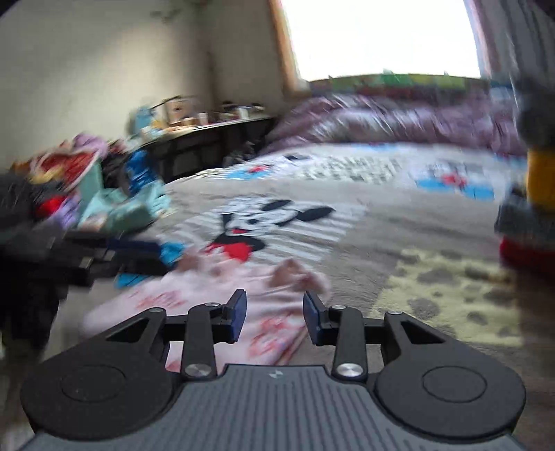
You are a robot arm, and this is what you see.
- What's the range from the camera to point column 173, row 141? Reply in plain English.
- I'd estimate 129.4 centimeters.
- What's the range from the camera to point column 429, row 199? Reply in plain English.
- I'd estimate 40.5 centimeters.
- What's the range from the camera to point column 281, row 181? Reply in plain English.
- I'd estimate 64.7 centimeters.
